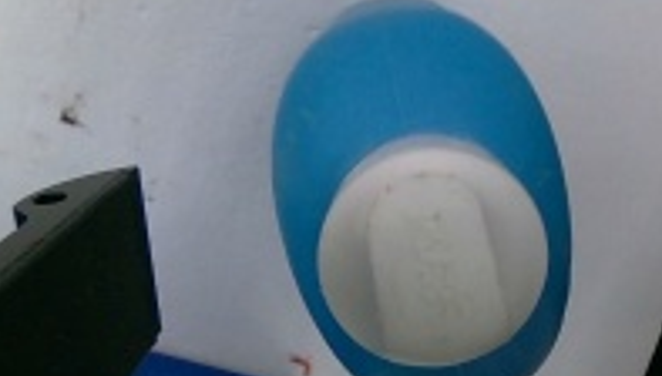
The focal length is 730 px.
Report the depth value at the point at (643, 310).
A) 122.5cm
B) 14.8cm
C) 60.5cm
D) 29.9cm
D
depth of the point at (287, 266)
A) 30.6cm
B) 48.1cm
A
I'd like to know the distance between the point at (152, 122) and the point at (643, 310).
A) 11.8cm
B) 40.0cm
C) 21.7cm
C
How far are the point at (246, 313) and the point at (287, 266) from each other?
2.7cm
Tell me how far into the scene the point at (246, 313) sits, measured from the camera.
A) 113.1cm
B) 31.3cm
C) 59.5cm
B
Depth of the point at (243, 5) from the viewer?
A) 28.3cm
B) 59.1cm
A
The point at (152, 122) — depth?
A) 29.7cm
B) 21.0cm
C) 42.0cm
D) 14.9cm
A
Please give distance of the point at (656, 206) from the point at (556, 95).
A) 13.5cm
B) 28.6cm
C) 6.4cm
C
